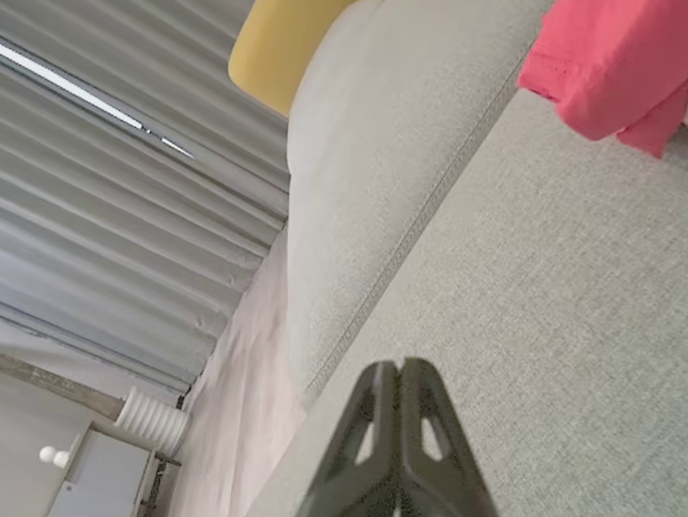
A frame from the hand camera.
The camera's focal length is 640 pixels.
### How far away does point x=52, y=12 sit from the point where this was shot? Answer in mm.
3461 mm.

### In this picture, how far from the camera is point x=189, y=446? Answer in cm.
319.2 cm.

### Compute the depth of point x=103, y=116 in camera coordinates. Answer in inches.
143.5 in.

